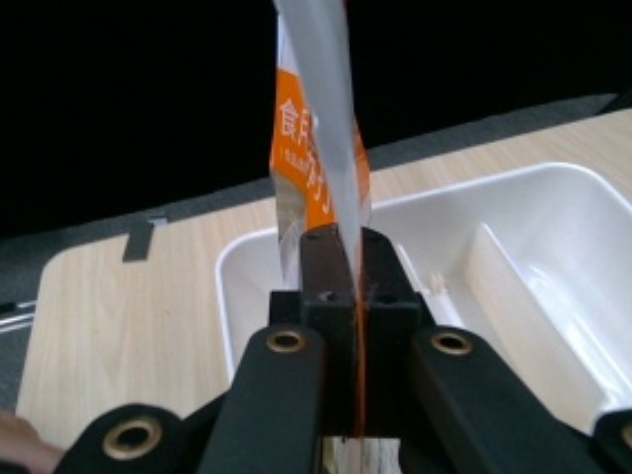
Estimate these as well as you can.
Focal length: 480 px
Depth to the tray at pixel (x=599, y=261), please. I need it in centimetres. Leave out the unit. 30.9
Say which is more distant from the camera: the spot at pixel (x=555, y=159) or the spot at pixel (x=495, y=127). spot at pixel (x=495, y=127)
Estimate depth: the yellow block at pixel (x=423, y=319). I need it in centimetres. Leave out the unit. Not in view
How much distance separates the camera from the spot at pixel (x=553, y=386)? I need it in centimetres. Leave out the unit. 27.5
